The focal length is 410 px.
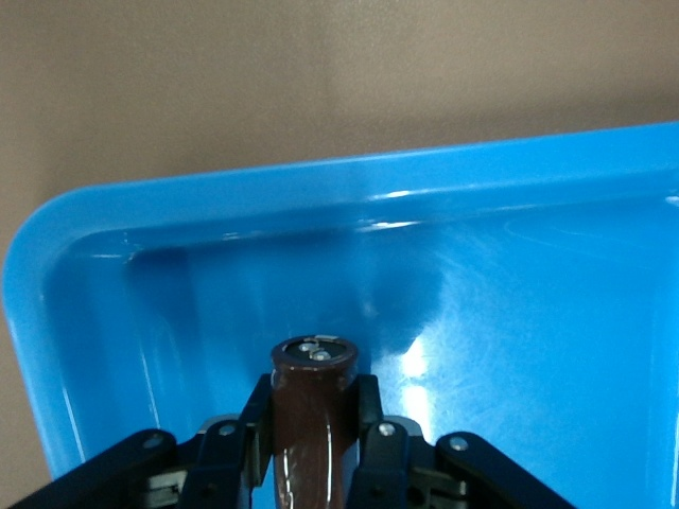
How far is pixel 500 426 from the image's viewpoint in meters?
0.169

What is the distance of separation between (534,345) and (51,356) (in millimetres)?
172

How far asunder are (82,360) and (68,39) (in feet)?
0.362

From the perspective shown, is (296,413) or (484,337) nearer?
(296,413)

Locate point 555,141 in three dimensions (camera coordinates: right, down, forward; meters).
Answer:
(0.062, -0.034, 0.119)

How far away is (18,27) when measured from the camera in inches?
5.51

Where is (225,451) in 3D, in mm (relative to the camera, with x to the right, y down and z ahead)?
(-31, 51, 108)

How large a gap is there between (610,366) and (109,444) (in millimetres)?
195

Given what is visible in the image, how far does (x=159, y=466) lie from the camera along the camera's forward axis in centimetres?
10.6

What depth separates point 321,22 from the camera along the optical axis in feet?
0.461

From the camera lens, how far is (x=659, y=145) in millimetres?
119

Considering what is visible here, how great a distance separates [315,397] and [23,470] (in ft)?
0.467

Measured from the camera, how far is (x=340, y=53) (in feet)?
0.468

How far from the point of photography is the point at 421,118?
14.7 cm

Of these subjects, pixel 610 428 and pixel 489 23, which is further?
pixel 610 428

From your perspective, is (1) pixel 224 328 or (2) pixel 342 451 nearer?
(2) pixel 342 451

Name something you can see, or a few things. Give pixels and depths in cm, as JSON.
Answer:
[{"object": "dark brown electrolytic capacitor", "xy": [312, 424], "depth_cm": 13.1}]

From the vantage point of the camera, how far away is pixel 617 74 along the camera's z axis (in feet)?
0.476
